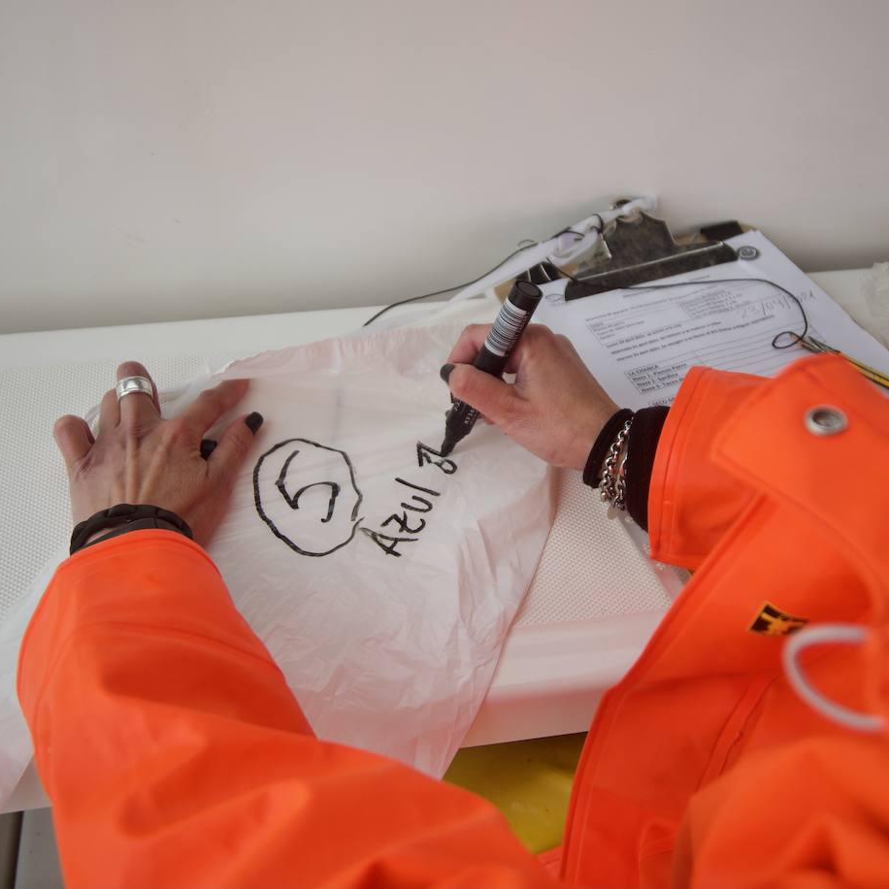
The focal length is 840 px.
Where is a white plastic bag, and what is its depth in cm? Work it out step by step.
Location: (378, 539)
Edge pixels: (342, 339), (426, 771)
Span in pixels = √((426 − 342)² + (771 − 339)²) = 440 px
True span ≈ 26.4 cm
Depth = focal length × true span ÷ span in pixels = 840 × 26.4 ÷ 440 = 50.4 cm
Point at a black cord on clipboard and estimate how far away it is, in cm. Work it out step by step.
Location: (662, 286)
Edge pixels: (558, 271), (806, 321)
Span in pixels = √((806 − 558)² + (321 − 271)²) = 253 px
True span ≈ 18.6 cm
Depth = focal length × true span ÷ span in pixels = 840 × 18.6 ÷ 253 = 61.8 cm
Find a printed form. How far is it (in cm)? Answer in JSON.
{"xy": [707, 325], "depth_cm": 62.6}
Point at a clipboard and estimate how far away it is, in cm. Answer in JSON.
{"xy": [707, 250], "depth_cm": 67.8}
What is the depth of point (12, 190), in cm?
55.9
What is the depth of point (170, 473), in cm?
49.7
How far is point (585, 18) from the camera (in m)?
0.548
